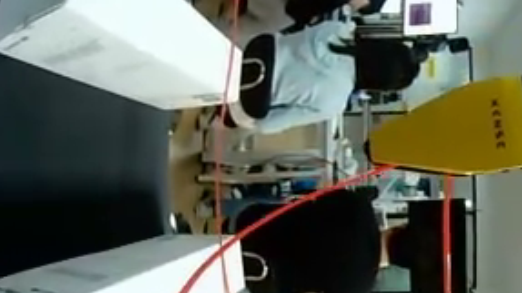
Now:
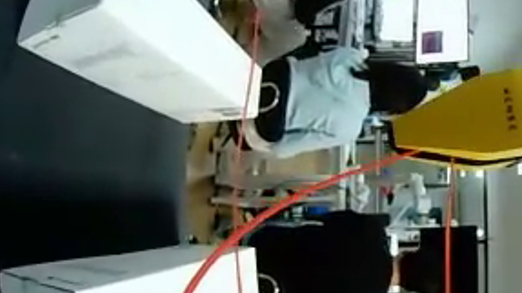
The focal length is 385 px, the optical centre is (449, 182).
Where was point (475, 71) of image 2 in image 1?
[464, 44]
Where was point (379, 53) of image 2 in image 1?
[366, 25]
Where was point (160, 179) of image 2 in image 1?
[143, 169]
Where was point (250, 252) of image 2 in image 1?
[236, 245]
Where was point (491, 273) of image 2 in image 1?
[480, 245]
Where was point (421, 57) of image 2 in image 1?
[409, 29]
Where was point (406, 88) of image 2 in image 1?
[394, 62]
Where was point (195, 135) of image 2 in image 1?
[180, 114]
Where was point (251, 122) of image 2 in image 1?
[235, 103]
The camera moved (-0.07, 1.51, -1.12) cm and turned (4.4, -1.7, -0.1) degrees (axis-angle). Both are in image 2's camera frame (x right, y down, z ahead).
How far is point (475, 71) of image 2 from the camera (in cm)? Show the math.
Same point in image 1: (464, 44)
Lens distortion: too large to triangulate
Estimated depth ~ 361.6 cm
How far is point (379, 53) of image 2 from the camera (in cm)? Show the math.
Same point in image 1: (366, 25)
Lens distortion: too large to triangulate
Estimated depth ~ 247.7 cm
